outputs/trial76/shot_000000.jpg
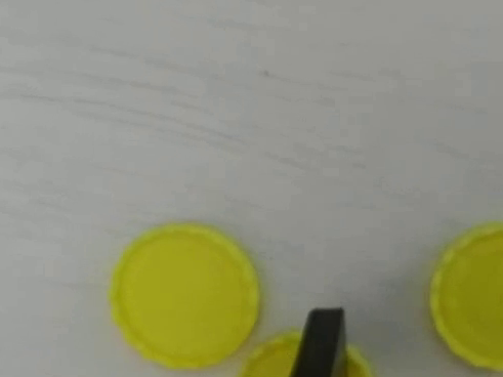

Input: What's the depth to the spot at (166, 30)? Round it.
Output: Approximately 16 cm.
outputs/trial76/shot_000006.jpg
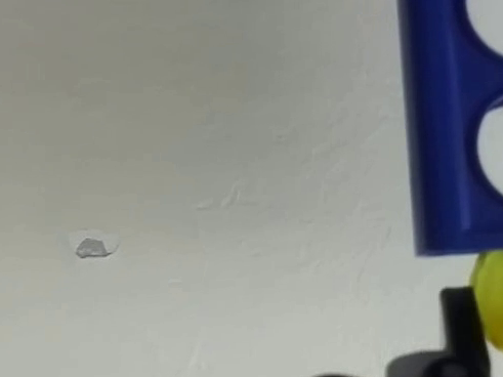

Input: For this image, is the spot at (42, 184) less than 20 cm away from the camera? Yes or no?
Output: No.
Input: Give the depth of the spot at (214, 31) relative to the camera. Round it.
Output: Approximately 37 cm.
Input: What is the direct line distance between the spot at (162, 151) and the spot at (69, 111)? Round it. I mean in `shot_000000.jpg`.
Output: Approximately 2 cm.
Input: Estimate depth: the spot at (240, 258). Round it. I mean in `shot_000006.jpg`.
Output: Approximately 36 cm.
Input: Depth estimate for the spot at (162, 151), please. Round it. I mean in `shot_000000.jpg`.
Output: Approximately 17 cm.
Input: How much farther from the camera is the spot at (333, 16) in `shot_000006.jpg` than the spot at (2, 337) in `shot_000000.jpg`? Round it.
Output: 20 cm.
